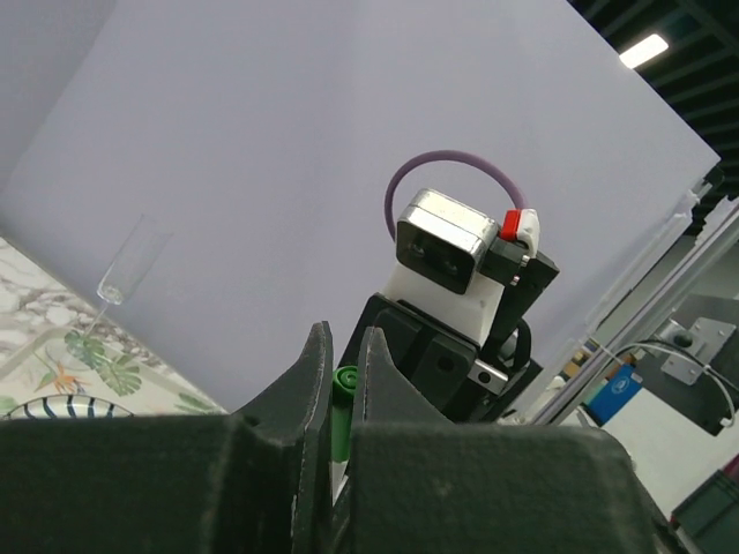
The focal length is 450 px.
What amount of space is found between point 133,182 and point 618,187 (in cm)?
87.9

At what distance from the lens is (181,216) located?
0.829 m

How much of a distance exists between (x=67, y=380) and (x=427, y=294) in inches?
24.25

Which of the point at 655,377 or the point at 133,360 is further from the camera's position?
the point at 655,377

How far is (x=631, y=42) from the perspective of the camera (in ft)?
9.567

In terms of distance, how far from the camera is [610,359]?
756mm

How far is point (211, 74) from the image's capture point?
0.788 m

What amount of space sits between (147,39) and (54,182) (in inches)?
12.40

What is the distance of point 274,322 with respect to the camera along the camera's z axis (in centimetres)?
84.9

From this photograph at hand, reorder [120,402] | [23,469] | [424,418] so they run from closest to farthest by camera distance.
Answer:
[23,469] → [424,418] → [120,402]

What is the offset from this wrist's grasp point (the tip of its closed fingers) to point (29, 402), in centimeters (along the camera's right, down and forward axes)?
(-40.5, 12.5, 38.7)

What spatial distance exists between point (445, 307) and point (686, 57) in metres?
3.509

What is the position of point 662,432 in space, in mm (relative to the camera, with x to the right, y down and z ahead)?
(2140, 1106, 3305)

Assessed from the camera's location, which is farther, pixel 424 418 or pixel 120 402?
pixel 120 402

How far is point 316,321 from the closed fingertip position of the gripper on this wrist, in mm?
705

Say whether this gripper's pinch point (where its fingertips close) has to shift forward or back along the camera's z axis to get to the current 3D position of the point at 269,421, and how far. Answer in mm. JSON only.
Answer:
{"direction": "back", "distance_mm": 75}

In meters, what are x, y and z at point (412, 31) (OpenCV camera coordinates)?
(0.069, -0.429, 0.767)

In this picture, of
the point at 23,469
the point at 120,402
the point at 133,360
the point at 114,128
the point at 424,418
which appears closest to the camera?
the point at 23,469

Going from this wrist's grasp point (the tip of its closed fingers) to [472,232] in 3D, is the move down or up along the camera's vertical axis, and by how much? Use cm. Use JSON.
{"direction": "up", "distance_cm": 4.1}

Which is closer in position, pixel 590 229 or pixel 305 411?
pixel 305 411

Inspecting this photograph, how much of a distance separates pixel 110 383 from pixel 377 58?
2.233ft

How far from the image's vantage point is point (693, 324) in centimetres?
73.0

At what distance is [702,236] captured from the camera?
2.410 feet

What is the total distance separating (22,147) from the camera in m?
0.813

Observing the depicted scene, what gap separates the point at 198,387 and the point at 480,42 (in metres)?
0.809

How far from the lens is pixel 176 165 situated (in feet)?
2.676

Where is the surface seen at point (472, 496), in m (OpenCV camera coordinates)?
(0.007, 0.014, 0.030)
